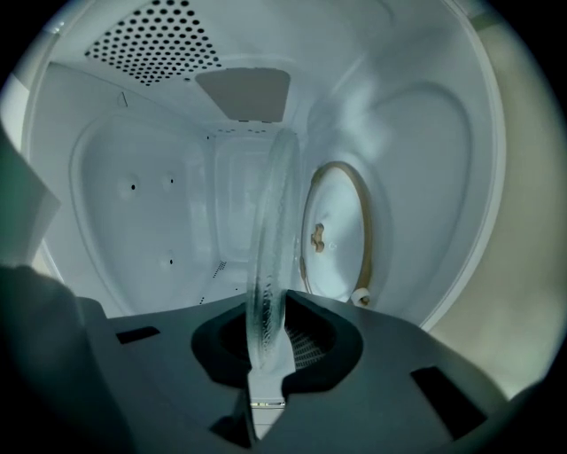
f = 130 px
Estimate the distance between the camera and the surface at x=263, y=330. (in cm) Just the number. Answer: 7.8
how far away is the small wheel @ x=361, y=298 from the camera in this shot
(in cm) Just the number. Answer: 7.4
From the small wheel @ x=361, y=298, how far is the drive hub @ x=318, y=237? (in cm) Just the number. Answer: 8.7
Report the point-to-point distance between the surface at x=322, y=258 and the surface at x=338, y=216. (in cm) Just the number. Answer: 5.5
